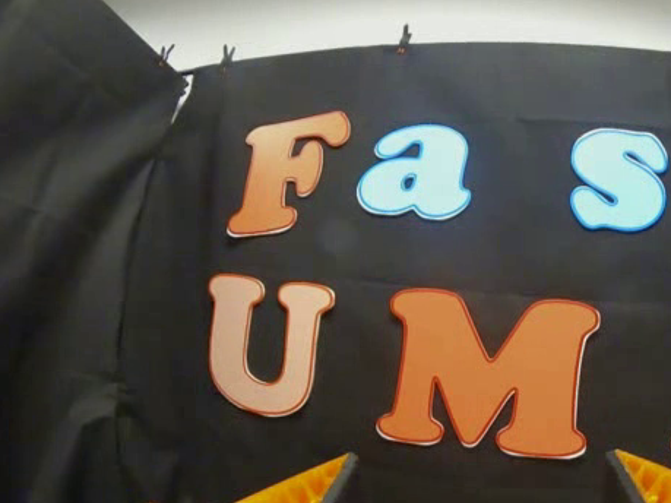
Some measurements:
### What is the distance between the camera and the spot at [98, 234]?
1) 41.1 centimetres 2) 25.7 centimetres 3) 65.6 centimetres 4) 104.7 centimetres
4

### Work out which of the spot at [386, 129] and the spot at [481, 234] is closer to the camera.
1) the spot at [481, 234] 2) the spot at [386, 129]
1

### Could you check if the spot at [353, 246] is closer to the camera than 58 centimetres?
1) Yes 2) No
2

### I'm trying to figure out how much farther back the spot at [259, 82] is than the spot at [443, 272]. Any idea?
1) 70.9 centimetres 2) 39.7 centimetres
2

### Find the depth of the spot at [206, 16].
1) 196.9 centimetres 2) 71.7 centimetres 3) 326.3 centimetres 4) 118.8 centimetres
1

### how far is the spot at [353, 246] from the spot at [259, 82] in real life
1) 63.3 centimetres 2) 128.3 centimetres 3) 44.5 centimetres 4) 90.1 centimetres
1

